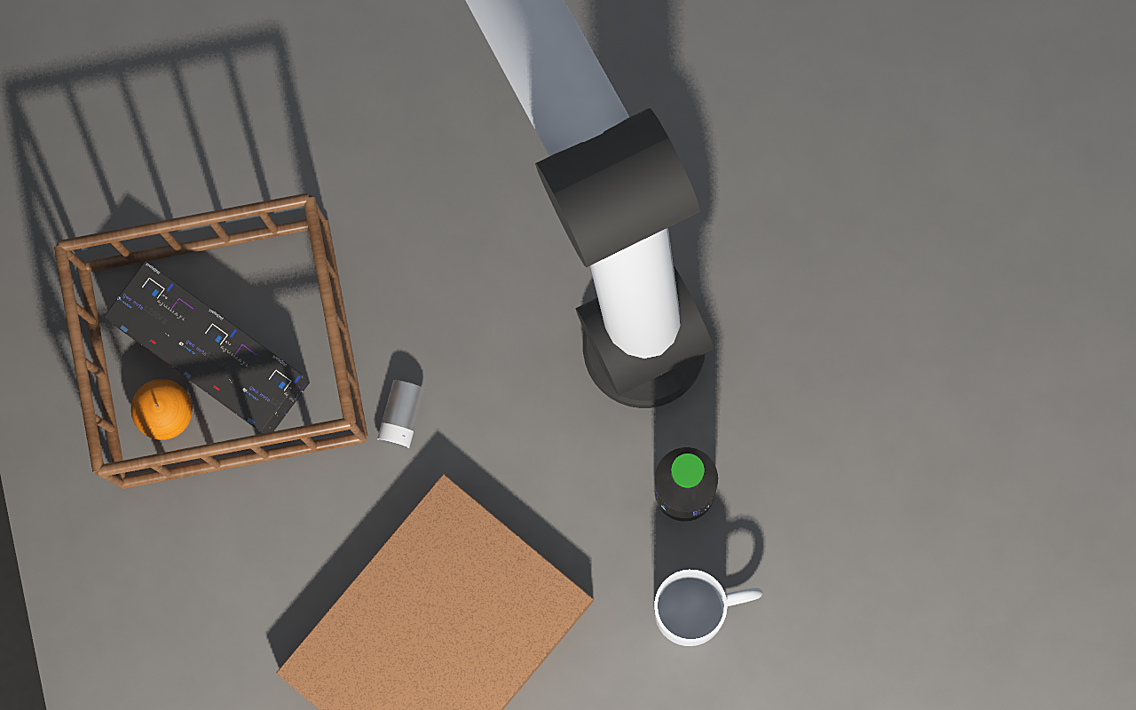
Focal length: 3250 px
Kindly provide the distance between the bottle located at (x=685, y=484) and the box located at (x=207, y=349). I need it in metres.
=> 0.51
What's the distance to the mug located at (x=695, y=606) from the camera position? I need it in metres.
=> 3.19
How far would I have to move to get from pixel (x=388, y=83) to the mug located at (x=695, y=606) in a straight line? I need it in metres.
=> 0.61
